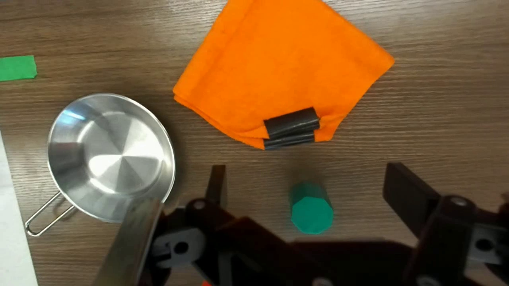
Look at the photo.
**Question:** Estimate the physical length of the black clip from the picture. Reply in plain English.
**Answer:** It's 0.050 metres long.

